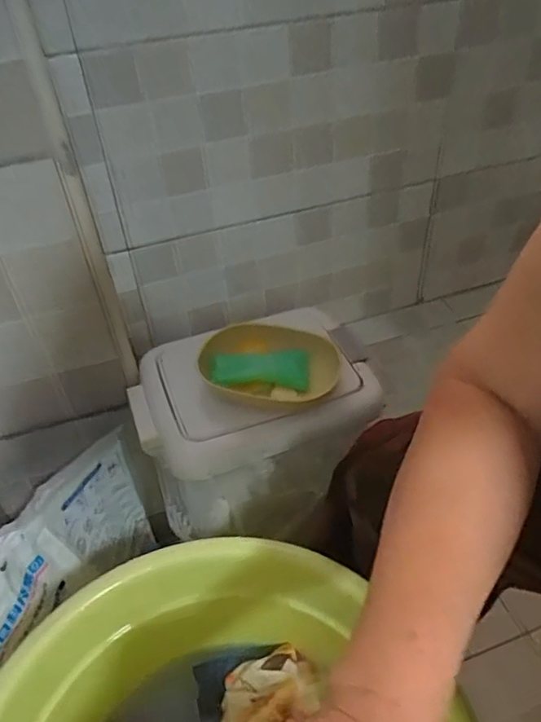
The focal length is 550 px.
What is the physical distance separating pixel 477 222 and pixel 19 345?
98.4cm

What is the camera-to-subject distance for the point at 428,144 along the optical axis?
1071mm

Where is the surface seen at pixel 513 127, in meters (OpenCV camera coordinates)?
(0.468, -0.449, 1.061)

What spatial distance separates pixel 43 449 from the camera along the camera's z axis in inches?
25.77

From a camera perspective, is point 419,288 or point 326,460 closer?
point 326,460

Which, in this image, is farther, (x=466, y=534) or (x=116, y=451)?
(x=116, y=451)

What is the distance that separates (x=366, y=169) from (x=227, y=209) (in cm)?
27.9

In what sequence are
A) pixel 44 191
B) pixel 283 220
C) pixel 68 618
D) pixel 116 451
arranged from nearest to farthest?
pixel 68 618 → pixel 44 191 → pixel 116 451 → pixel 283 220

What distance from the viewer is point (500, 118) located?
1.03 m

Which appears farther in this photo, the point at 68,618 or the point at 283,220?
the point at 283,220

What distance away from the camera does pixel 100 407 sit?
0.67 metres

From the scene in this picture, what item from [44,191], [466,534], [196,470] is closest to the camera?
[466,534]

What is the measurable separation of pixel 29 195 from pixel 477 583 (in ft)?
1.55

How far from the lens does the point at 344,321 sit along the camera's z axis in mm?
1264

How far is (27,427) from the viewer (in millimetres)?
658

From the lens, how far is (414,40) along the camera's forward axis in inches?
36.36

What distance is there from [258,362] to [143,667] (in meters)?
0.32

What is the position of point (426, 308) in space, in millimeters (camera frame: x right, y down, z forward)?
(366, -123, 1294)

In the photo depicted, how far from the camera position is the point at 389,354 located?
48.03 inches

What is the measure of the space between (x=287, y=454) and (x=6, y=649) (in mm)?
329

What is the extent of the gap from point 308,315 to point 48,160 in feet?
2.61

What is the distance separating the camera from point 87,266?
56.0 cm

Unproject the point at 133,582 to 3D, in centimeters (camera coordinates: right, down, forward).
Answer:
(-11.9, 19.2, 47.8)
